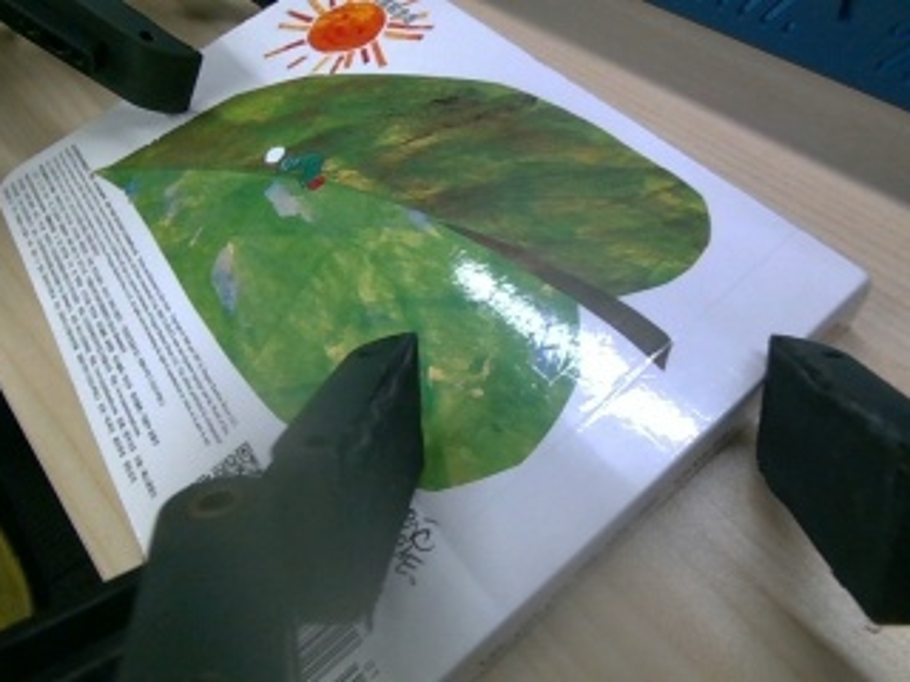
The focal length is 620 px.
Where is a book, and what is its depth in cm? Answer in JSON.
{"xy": [391, 188], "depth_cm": 12.7}
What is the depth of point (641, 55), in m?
0.17
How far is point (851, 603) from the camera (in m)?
0.10
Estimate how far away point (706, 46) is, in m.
0.16
